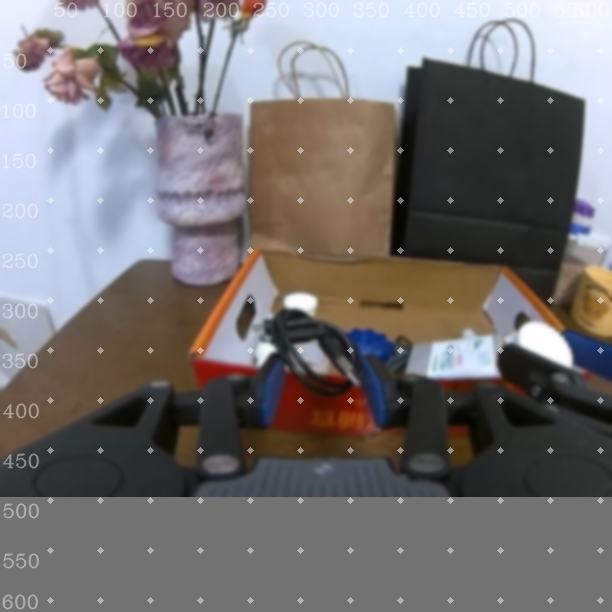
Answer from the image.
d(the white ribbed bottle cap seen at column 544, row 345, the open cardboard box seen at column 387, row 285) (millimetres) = 302
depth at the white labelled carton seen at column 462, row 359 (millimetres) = 255
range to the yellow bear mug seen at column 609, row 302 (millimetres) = 355
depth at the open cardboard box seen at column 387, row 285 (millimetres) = 447
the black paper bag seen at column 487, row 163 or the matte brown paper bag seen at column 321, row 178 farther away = matte brown paper bag
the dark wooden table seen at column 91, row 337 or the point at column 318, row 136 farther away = point at column 318, row 136
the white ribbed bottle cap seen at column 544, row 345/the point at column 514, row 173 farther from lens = point at column 514, row 173
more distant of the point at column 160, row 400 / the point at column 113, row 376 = point at column 113, row 376
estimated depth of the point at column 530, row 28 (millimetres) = 413
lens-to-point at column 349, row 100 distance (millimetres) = 450
